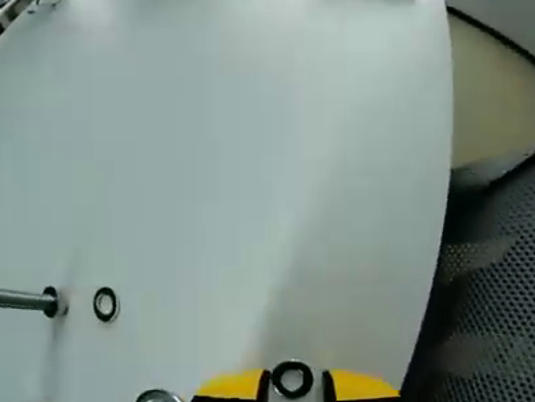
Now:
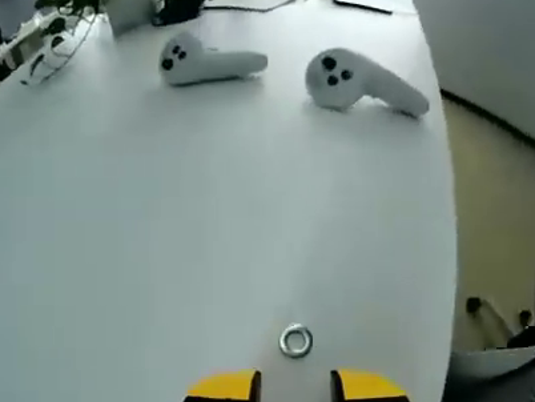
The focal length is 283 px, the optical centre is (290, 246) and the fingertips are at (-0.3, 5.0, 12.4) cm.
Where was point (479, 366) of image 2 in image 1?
[476, 175]
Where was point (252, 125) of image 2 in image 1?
[253, 2]
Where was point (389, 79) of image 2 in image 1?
out of view
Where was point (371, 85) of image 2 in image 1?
out of view
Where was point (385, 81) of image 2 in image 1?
out of view
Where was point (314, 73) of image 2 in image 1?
out of view
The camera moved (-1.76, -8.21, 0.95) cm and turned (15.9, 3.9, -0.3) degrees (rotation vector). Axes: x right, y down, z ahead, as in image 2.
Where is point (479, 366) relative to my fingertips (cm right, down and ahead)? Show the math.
Same point in image 1: (476, 175)
Lens distortion: too large to triangulate
Estimated depth ≈ 14.2 cm
Right of the camera ≈ 12.4 cm
Down from the camera ≈ 7.9 cm
From the fingertips = (right, down, depth) - fingertips = (12.4, 7.9, 14.2) - (-0.3, 5.0, 12.4) = (12.7, 2.9, 1.8) cm
Would closing now pinch that exact spot? no
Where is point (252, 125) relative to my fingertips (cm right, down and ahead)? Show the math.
Same point in image 1: (253, 2)
Lens distortion: too large to triangulate
Estimated depth ≈ 24.2 cm
Right of the camera ≈ -3.5 cm
Down from the camera ≈ -11.1 cm
From the fingertips = (right, down, depth) - fingertips = (-3.5, -11.1, 24.2) - (-0.3, 5.0, 12.4) = (-3.2, -16.1, 11.8) cm
Would closing now pinch that exact spot? no
